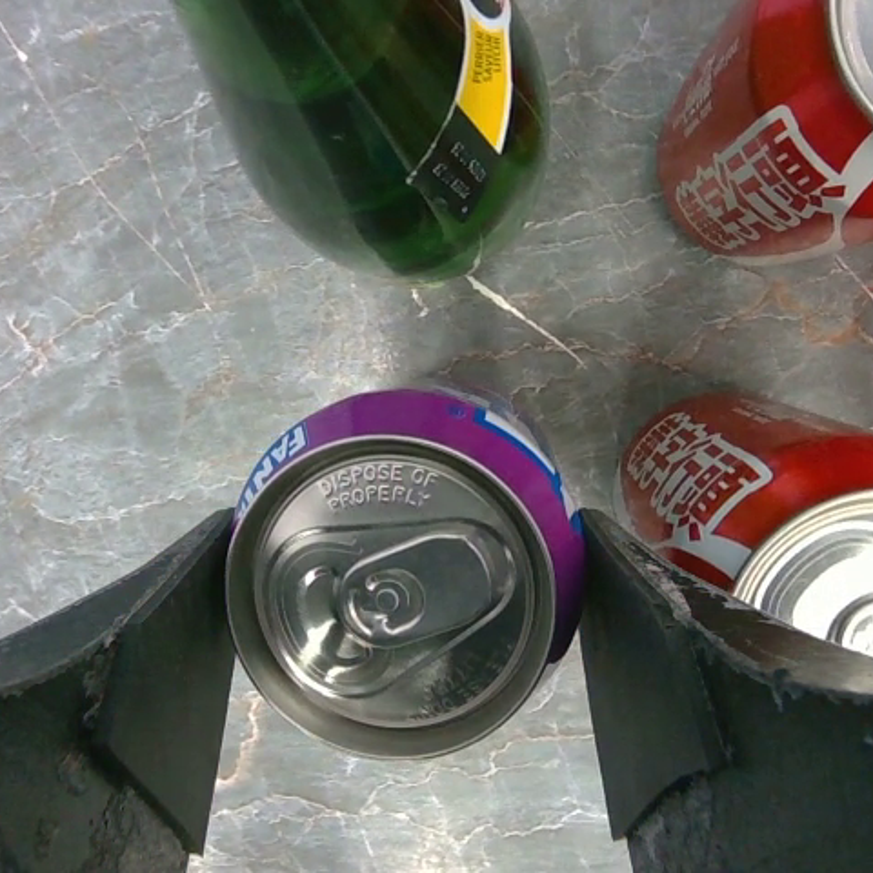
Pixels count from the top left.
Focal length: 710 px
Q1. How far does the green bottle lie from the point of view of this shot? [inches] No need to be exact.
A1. Looks like 4 in.

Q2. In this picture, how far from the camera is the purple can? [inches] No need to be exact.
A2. I'd estimate 4 in.

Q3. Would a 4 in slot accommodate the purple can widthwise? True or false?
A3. True.

